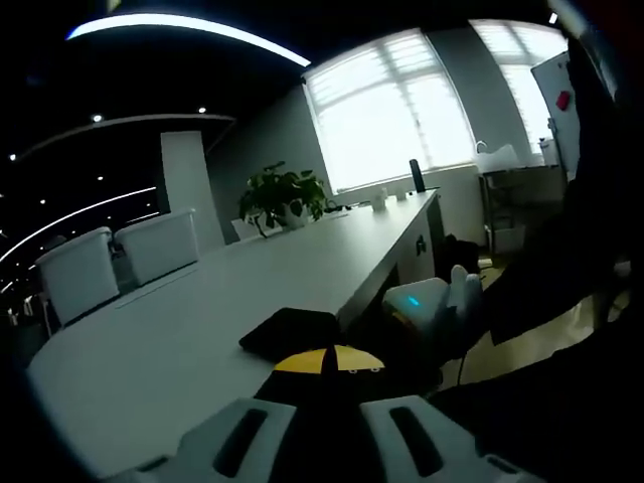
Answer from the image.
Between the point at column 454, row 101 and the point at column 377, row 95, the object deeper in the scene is the point at column 377, row 95.
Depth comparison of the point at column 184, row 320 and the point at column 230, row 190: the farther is the point at column 230, row 190.
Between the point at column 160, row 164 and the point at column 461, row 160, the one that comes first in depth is the point at column 461, row 160.
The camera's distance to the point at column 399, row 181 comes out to 2.05 m.
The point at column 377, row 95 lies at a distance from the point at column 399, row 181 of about 1.05 m.
